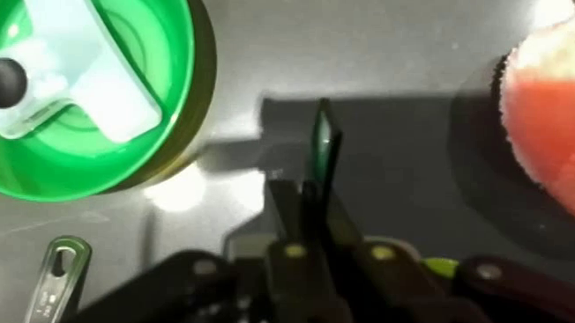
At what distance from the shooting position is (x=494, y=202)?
0.29m

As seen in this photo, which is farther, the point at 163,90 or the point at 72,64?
the point at 163,90

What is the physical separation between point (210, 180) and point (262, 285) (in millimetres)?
175

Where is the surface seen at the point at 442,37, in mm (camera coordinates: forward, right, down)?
(288, 65, -53)

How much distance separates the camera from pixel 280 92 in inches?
11.56

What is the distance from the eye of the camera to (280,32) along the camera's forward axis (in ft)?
0.96

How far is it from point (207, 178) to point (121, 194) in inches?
1.68

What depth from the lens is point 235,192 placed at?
0.970 feet

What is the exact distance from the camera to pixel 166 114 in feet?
0.94

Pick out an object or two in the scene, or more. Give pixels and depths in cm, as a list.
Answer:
- green bowl (65, 173): 28.4 cm

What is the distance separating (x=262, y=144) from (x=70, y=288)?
111mm

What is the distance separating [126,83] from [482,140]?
0.502 ft

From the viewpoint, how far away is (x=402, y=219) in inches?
11.42

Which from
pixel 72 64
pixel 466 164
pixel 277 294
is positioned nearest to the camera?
pixel 277 294

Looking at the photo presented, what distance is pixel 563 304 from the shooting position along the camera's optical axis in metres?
0.12

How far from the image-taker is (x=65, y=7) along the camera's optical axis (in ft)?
0.90

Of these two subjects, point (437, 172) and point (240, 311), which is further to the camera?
point (437, 172)

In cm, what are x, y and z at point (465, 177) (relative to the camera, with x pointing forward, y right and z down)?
(28.8, 7.4, 0.7)
